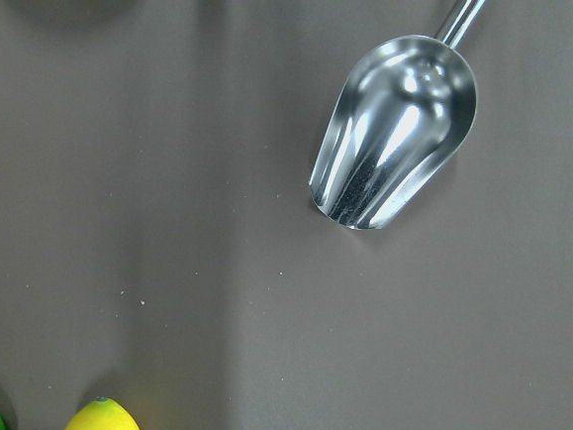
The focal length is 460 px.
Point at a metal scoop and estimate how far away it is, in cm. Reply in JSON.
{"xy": [403, 118], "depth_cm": 35.1}
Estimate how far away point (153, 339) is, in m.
0.386
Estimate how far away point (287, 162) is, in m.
0.381
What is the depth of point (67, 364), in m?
0.389
